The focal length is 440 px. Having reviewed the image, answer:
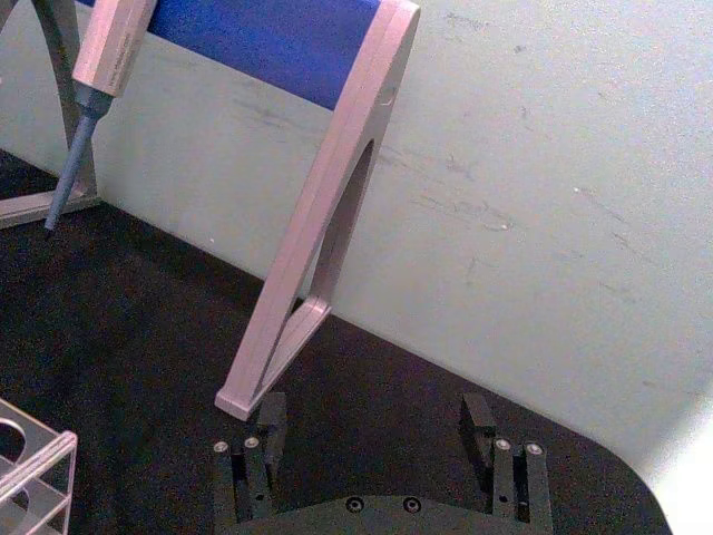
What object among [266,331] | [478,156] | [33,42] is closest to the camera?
[266,331]

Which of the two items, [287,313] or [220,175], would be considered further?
[220,175]

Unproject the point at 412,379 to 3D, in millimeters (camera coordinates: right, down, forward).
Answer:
(54, 103, 402)

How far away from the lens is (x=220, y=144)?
0.433 m

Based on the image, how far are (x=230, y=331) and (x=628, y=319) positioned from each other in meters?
0.350

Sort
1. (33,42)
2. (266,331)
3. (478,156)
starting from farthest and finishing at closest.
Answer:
(33,42) > (478,156) > (266,331)

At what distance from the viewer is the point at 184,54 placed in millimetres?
411

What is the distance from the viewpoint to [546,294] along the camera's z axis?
1.299ft

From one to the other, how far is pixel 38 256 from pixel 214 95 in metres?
0.212

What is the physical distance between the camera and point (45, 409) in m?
0.261

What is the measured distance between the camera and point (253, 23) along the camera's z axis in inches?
10.51

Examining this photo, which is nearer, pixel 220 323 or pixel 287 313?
pixel 287 313

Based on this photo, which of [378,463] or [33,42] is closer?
[378,463]

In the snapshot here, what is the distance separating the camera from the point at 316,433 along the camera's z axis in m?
0.314

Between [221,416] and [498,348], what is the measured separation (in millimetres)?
264

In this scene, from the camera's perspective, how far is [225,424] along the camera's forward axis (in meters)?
0.295

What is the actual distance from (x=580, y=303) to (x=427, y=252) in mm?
144

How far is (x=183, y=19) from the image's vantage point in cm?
27.4

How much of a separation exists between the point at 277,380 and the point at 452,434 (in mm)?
150

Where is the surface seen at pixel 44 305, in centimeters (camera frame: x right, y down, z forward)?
(-23.3, 2.9, 32.7)

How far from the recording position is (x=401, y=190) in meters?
0.397

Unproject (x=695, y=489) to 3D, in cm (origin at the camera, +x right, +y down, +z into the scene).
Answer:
(33.2, 21.5, 42.3)

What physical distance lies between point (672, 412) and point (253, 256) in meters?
0.434
